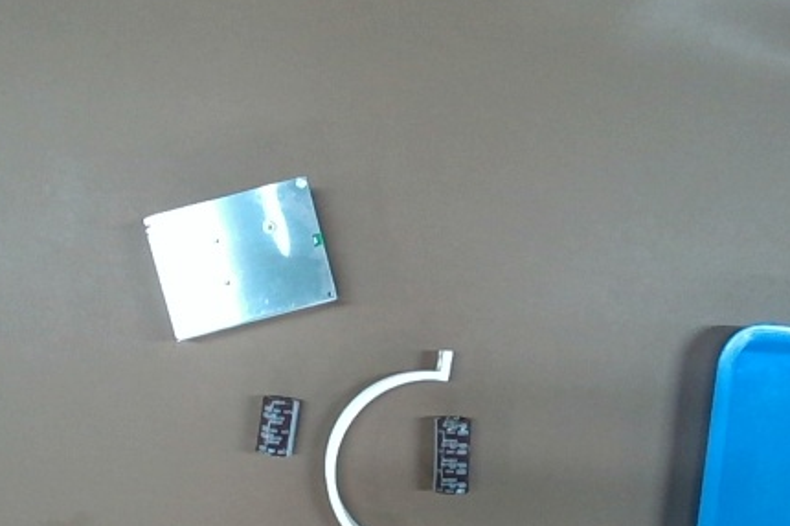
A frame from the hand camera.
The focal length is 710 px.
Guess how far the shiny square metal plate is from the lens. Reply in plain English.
The distance between the camera and the shiny square metal plate comes out to 0.553 m.
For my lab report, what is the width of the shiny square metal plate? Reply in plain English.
The real-world width of the shiny square metal plate is close to 0.129 m.
